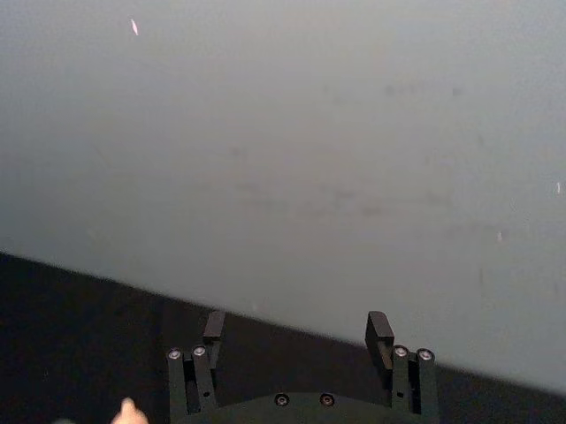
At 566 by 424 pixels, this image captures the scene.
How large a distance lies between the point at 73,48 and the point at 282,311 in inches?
17.26

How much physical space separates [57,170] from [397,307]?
1.731 ft

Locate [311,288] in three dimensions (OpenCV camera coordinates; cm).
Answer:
(3.8, 9.3, 42.4)

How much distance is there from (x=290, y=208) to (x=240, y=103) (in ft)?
0.43

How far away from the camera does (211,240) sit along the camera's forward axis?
460 mm

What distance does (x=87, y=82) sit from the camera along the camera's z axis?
0.46 metres

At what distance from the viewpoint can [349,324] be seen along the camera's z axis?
0.42m

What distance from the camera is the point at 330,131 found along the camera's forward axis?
35.9 centimetres

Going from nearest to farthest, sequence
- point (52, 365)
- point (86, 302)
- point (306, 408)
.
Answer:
point (306, 408) → point (52, 365) → point (86, 302)

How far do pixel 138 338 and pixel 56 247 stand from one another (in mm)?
289

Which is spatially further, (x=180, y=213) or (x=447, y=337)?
(x=180, y=213)

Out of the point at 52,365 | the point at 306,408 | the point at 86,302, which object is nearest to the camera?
the point at 306,408

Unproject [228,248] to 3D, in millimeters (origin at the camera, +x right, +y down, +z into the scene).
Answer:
(-68, 47, 453)

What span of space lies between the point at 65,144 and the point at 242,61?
0.32 metres

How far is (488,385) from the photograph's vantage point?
34.6 centimetres

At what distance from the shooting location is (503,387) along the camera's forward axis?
0.34 m

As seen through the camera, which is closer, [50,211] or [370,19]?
[370,19]

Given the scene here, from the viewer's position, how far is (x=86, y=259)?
571mm

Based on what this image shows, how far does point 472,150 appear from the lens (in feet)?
1.04

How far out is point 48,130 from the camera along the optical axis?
1.688 ft

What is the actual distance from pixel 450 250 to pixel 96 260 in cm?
51.7

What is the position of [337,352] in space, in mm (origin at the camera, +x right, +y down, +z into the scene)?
(64, 160, 393)
